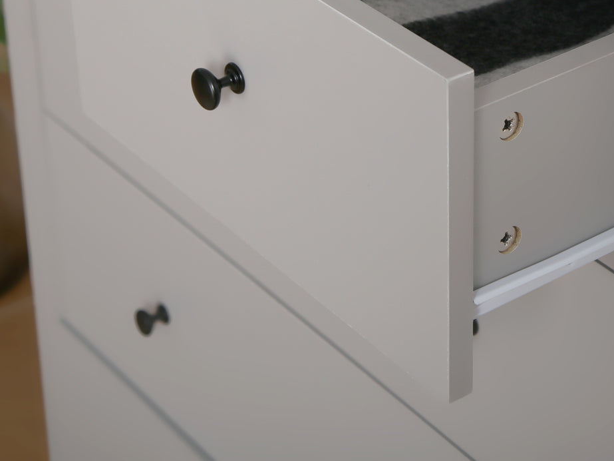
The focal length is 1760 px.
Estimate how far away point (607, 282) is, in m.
1.069
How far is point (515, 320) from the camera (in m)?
1.119
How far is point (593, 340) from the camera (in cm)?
108.9
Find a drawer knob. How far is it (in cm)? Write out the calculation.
Pixel: (215, 85)
Opposite edges: (193, 93), (243, 74)
Apparent size = sqrt((243 - 193)^2 + (93 - 74)^2) = 53 px
True size: about 2.9 cm
Distance from the camera = focal length * true size / apparent size = 1760 * 2.9 / 53 = 96.3 cm
